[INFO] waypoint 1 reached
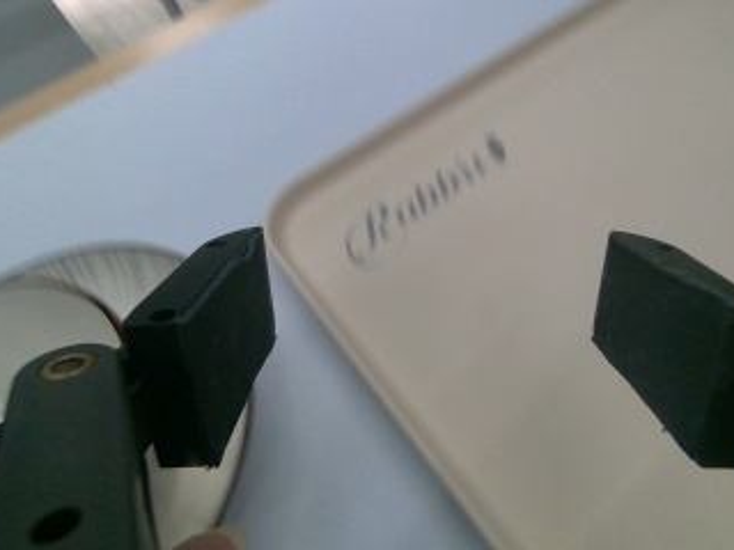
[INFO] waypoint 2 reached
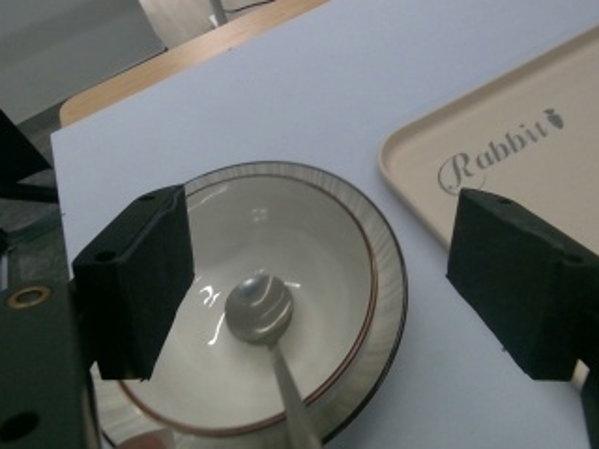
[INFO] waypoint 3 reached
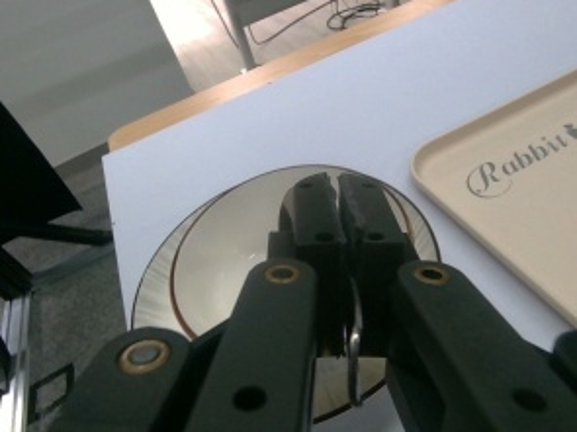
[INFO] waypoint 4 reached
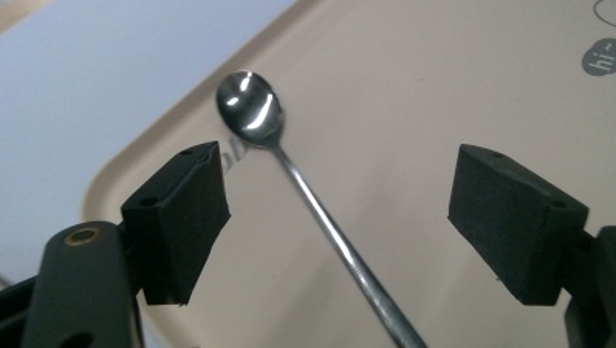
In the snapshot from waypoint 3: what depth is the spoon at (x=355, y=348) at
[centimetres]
Close to 9 centimetres.
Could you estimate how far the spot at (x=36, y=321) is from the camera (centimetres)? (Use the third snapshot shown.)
It's about 127 centimetres away.
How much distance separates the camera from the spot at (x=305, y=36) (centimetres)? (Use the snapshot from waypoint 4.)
Estimated at 23 centimetres.
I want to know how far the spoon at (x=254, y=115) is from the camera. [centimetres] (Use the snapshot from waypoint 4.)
20 centimetres.
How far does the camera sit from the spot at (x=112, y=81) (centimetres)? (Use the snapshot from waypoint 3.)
Somewhere near 170 centimetres.
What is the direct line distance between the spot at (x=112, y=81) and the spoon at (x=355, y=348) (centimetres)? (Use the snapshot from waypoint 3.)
Estimated: 185 centimetres.
